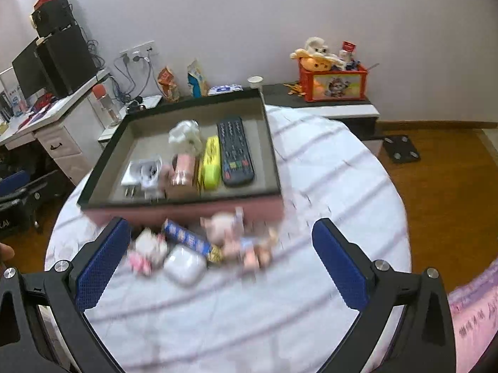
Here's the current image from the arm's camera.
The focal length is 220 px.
Looking at the black remote, how wide is it (mm)? 42
